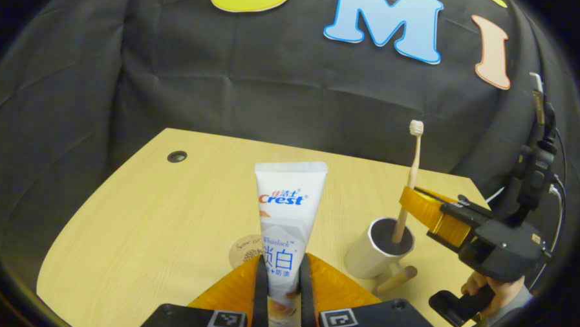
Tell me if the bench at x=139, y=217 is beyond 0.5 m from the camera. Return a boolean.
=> False
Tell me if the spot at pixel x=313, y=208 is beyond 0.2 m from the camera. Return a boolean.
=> False
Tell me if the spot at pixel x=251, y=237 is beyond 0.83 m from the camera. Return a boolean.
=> False
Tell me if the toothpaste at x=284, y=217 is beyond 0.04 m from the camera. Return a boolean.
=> True
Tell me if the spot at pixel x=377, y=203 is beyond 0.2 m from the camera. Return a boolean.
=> True
